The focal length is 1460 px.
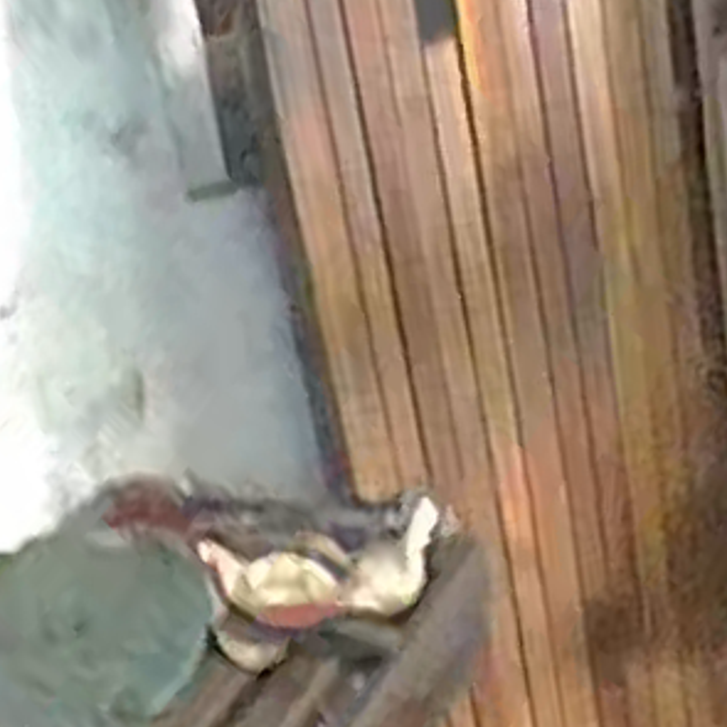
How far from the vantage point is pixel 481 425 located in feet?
5.32

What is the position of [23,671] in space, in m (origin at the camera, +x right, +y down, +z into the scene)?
(-0.179, 0.162, 0.773)

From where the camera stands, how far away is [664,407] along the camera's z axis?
1700 mm

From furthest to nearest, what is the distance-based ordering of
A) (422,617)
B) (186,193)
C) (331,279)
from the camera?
(186,193) → (331,279) → (422,617)

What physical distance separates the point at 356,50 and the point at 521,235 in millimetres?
271

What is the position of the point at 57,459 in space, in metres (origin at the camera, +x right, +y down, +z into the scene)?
(-0.340, 0.108, 1.652)

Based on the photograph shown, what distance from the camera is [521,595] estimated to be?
172.0cm

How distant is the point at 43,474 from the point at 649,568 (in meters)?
0.73

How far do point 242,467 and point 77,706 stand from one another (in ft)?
3.19

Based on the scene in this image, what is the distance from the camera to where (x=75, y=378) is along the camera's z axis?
165.6cm

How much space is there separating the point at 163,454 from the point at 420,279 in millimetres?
393

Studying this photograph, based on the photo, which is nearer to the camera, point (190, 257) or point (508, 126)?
point (508, 126)

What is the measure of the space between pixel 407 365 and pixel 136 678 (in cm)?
83.8

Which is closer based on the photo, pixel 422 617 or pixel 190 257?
pixel 422 617

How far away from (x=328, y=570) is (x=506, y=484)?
85.4 centimetres

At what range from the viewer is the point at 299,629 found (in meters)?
0.75

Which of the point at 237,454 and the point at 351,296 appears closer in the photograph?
the point at 351,296

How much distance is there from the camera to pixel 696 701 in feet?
5.98

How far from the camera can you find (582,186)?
5.112 feet

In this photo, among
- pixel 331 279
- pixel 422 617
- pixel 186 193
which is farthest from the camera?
pixel 186 193

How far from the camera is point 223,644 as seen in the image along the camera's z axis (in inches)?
29.69

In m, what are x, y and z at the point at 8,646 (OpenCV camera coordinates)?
(-0.188, 0.150, 0.781)

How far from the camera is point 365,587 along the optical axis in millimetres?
810
